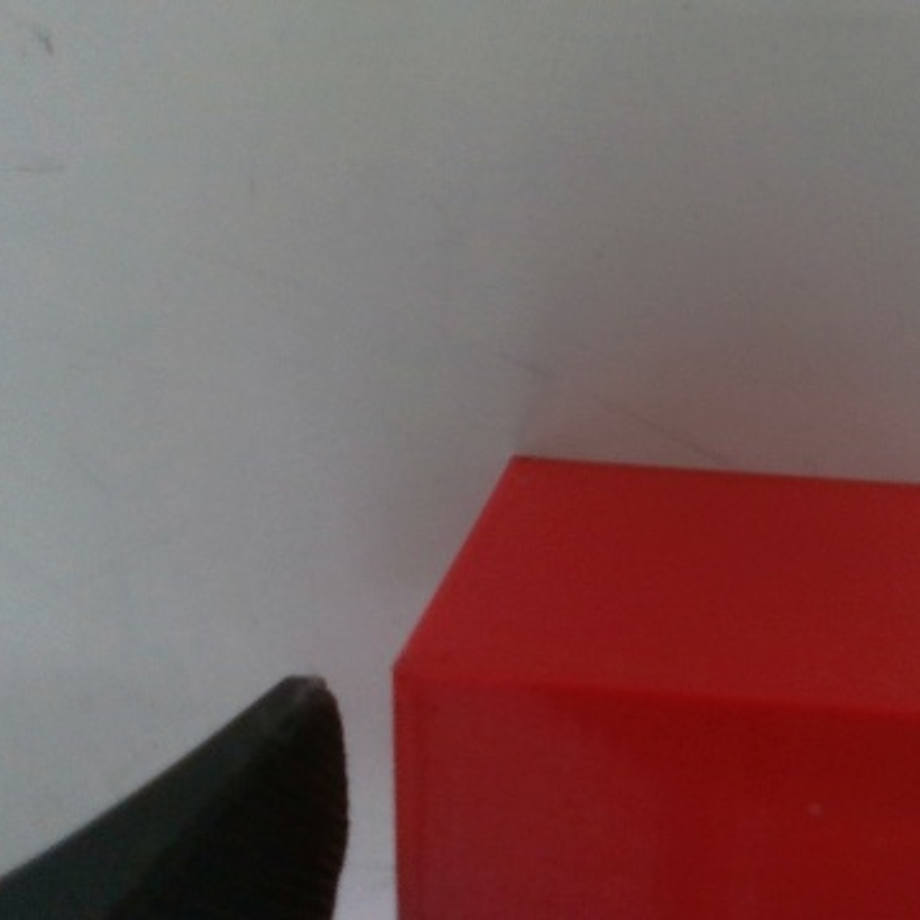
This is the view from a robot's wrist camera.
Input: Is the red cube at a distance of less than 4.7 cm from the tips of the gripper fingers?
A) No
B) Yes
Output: B
